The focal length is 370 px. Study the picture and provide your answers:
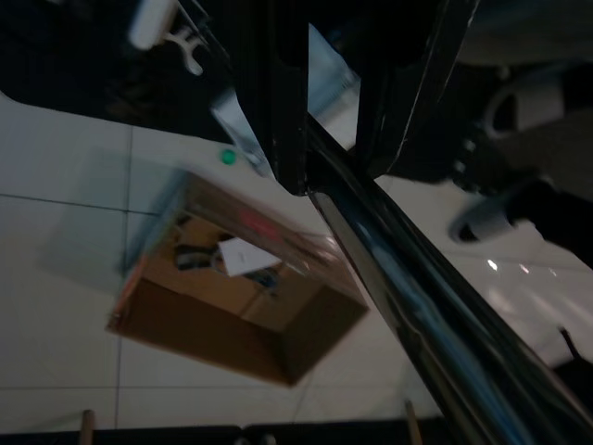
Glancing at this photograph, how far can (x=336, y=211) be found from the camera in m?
0.089

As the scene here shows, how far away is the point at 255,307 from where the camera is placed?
83.8 cm

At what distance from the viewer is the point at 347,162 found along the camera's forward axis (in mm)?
97

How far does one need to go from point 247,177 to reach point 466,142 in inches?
18.19

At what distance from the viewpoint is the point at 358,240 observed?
82 mm

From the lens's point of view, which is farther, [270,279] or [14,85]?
[270,279]

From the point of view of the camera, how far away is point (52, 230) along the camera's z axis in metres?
0.669

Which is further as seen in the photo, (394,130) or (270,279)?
(270,279)

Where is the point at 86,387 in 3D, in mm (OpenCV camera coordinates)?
(-498, 387, 878)

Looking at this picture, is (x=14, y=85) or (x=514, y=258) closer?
(x=14, y=85)

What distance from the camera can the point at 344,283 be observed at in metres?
0.706

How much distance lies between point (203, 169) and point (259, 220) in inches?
5.42

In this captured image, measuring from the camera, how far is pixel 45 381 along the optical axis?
847 millimetres

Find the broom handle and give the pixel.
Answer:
(417, 306)

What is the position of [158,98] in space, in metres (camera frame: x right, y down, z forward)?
(-0.219, -0.205, 0.596)

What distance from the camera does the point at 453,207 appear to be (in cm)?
85.5

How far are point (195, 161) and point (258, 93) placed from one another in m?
0.622

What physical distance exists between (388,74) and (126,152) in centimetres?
64.5
